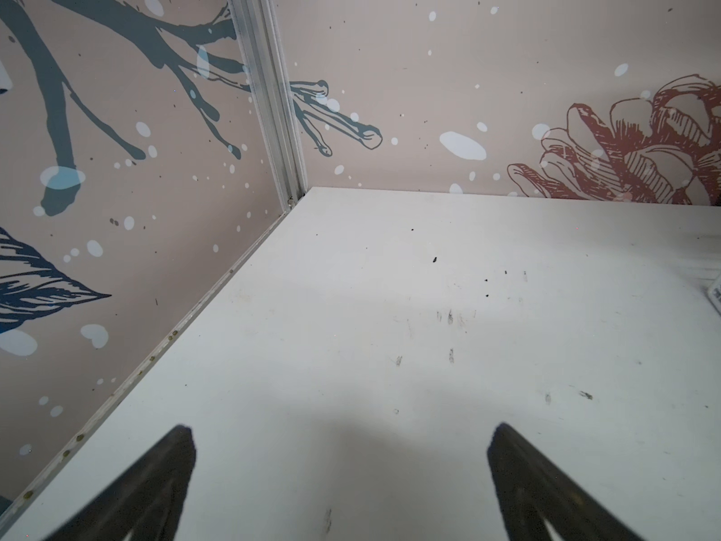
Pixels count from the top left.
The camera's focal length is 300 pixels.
Does the point at (362, 464) or the point at (71, 410) sit farther from the camera? Answer in a sentence.
Answer:
The point at (71, 410) is further away.
The point at (590, 295) and the point at (674, 501): distance, in m? A rough figure will do. Tell me briefly.
Answer:
About 0.14 m, straight-line.
Can you measure the point at (27, 38) to the point at (362, 464), in m? A rough figure will do. Tell me briefly.
Answer:
Roughly 0.36 m.
what is distance between the point at (71, 410) and the point at (179, 171)
I need it in m. A rough figure will do. Tell me briefly.
Answer:
Around 0.24 m.
